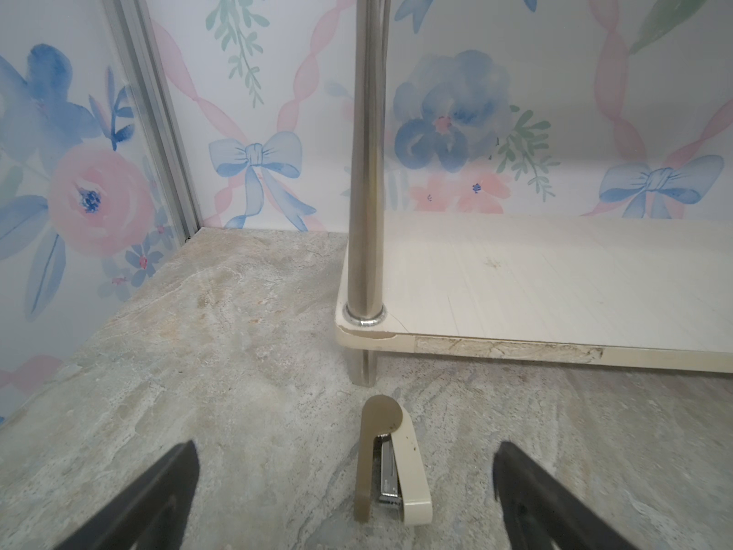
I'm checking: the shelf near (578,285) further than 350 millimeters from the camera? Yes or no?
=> no
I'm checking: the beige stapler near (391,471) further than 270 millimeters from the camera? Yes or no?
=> no
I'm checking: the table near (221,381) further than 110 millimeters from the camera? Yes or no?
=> yes
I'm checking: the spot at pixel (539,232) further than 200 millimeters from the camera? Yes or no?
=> yes
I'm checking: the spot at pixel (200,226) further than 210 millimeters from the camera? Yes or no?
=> yes
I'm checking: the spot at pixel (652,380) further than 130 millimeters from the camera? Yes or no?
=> yes
